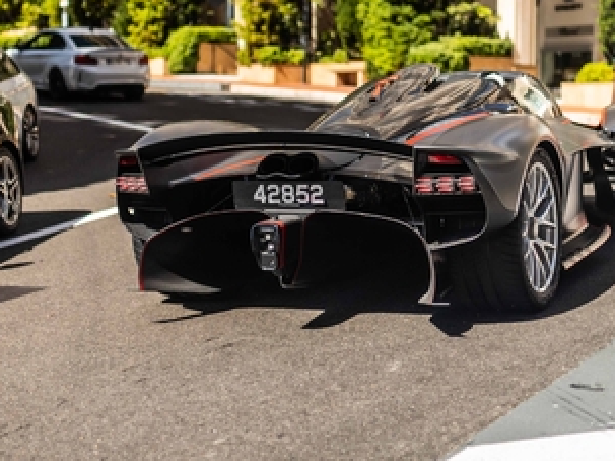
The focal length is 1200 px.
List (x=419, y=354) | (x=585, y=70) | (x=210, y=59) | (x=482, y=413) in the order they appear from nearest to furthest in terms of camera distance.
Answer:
(x=482, y=413)
(x=419, y=354)
(x=585, y=70)
(x=210, y=59)

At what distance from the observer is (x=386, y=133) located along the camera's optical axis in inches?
226

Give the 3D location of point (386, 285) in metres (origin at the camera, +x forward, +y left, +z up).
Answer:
(6.26, -0.41, -0.28)

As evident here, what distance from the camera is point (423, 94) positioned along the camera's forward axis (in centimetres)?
621

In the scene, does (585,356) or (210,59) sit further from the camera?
(210,59)

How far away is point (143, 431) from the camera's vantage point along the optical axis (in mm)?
4064

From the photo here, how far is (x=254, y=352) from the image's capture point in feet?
16.5

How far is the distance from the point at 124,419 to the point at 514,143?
85.7 inches

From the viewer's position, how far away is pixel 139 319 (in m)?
5.80

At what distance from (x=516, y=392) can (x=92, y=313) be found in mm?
2484

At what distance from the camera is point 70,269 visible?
7297 mm

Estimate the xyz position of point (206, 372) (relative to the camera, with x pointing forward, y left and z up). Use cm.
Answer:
(475, 40, -56)

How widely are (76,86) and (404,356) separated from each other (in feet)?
66.2

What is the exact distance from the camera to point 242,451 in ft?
12.5

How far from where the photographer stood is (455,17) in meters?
28.1

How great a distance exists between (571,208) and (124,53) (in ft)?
63.0

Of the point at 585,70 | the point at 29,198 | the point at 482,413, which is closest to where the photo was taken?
the point at 482,413

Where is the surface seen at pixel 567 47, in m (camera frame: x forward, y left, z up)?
(34.23, -7.51, 5.28)

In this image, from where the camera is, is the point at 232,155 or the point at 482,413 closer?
the point at 482,413

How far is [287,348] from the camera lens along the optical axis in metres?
5.07

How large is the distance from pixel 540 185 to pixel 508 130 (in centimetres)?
36

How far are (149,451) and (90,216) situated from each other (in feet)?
18.9

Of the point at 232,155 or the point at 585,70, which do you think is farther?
the point at 585,70
